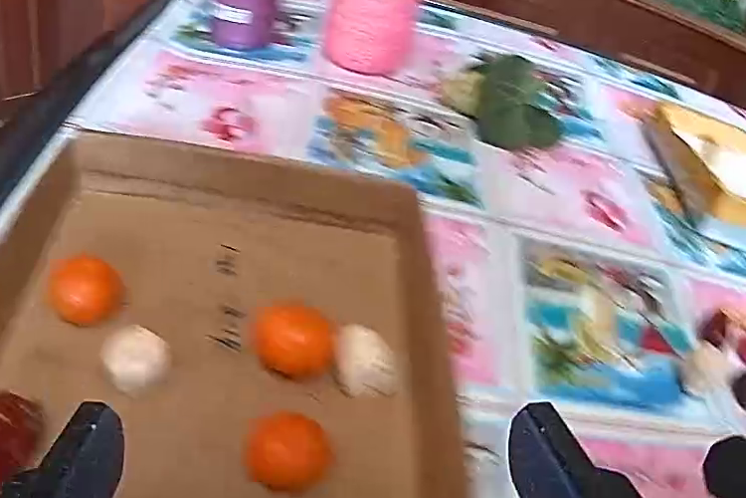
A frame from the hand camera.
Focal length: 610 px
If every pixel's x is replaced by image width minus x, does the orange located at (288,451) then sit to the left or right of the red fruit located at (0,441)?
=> Left.
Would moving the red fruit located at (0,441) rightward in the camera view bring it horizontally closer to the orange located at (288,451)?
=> Yes.
